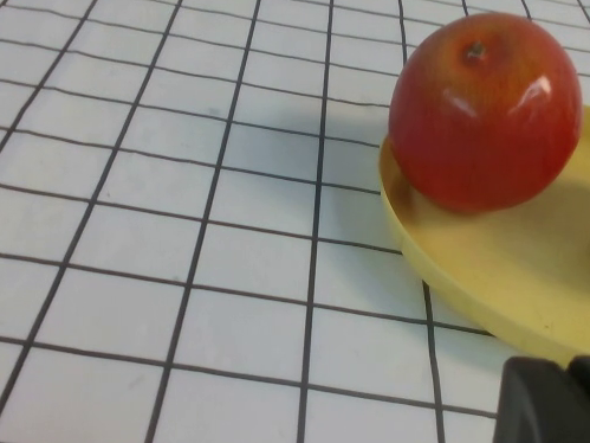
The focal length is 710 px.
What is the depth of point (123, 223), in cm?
30.1
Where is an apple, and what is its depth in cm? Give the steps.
Pixel: (486, 113)
Endpoints: (461, 19), (508, 206)
Apparent size = sqrt((508 - 461)^2 + (206 - 19)^2) = 193 px
Physical size ≈ 8.1 cm
Distance from the camera = focal length * physical size / apparent size = 710 * 8.1 / 193 = 29.8 cm
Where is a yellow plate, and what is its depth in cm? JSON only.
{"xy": [546, 273], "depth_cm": 31.2}
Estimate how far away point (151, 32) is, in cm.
42.3
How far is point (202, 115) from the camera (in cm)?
36.9
